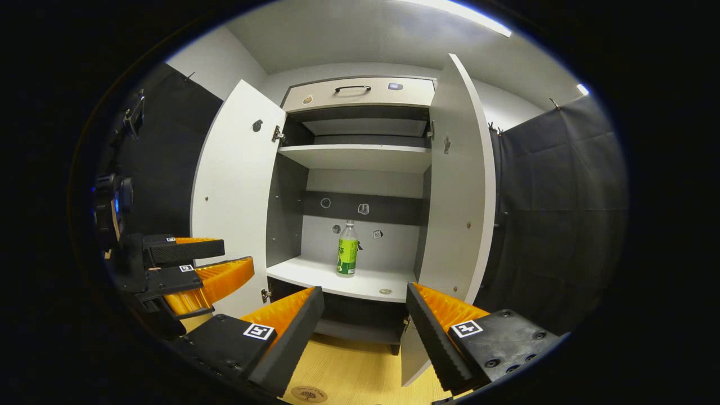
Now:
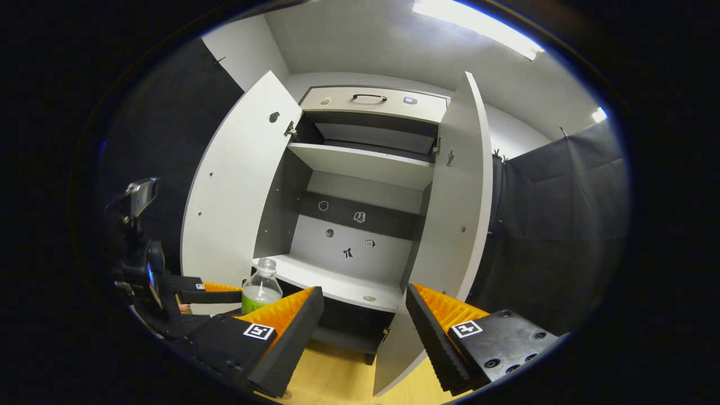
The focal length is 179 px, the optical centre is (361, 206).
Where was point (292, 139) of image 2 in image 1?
[281, 144]
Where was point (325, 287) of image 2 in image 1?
[336, 284]
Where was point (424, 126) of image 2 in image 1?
[414, 111]
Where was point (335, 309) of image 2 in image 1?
[355, 304]
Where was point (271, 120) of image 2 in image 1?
[255, 129]
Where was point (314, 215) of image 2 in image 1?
[318, 214]
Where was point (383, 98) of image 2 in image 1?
[367, 87]
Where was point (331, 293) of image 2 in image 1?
[342, 290]
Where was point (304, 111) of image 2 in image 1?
[287, 113]
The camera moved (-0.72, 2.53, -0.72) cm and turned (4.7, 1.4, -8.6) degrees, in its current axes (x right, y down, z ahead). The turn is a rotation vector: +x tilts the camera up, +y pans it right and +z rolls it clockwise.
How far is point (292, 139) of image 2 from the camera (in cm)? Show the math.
Match in image 1: (281, 144)
Lens distortion: too large to triangulate
Estimated depth ~ 54.7 cm
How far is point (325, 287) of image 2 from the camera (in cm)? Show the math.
Match in image 1: (336, 284)
Lens distortion: too large to triangulate
Estimated depth ~ 47.0 cm
